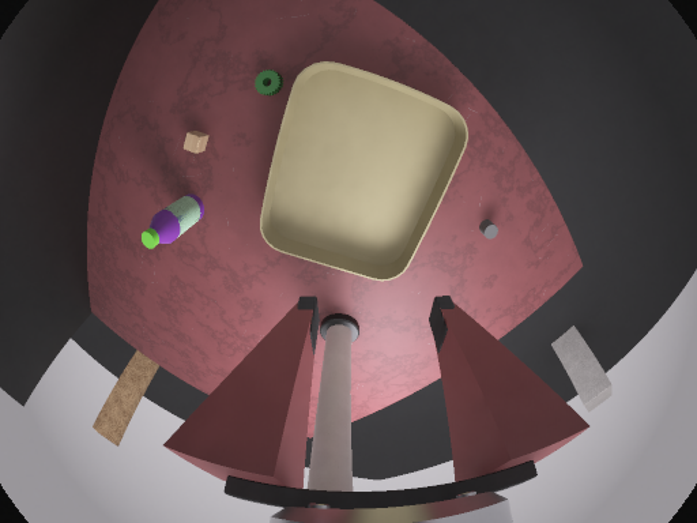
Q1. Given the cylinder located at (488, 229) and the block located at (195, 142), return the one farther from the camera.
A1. The farther one is the cylinder.

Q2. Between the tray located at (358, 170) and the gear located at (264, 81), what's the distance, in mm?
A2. About 211 millimetres apart.

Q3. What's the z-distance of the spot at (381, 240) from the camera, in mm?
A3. 459 millimetres from the camera.

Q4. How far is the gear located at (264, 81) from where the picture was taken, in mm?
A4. It's 310 millimetres away.

